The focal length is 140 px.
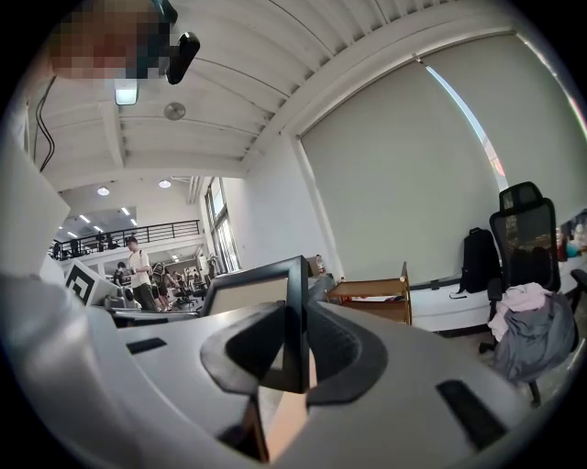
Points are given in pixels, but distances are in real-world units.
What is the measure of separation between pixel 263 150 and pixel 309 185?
113.1 cm

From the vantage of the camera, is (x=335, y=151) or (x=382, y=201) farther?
(x=335, y=151)

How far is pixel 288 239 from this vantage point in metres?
1.922

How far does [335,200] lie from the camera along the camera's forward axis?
5.116 ft

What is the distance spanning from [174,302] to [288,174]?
556.0 centimetres

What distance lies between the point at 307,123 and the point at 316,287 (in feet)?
6.666

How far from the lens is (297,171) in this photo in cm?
163.6

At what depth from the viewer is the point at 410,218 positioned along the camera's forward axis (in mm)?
1055

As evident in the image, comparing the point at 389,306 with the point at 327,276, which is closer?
the point at 389,306

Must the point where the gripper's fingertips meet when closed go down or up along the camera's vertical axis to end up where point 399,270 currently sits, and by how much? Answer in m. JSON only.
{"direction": "down", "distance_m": 0.312}

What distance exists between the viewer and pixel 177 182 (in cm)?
579.8

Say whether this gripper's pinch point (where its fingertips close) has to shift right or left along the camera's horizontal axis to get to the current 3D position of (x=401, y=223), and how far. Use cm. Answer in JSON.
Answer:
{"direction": "right", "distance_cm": 100.6}

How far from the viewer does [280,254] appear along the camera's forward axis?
6.940ft

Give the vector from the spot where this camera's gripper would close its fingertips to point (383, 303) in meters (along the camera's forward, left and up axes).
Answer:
(0.996, -0.846, -0.607)

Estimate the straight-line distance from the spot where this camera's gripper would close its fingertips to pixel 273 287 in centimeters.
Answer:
2.3

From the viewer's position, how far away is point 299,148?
1732mm

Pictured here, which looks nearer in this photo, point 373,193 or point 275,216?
point 373,193

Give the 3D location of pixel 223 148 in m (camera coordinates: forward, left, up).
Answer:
(1.957, 1.212, 1.442)

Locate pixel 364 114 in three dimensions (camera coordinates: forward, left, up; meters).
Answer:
(1.117, -0.746, 1.301)

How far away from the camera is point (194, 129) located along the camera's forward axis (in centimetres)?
137.1

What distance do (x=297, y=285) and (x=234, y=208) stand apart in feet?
11.126

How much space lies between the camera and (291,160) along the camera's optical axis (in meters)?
1.679

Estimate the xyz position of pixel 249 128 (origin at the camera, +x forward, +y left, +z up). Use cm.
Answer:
(174.7, 69.1, 160.9)

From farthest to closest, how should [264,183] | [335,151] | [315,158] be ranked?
[264,183] → [315,158] → [335,151]

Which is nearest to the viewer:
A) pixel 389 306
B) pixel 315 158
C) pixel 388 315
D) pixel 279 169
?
pixel 388 315

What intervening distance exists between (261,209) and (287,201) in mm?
656

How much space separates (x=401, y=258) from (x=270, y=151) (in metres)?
2.240
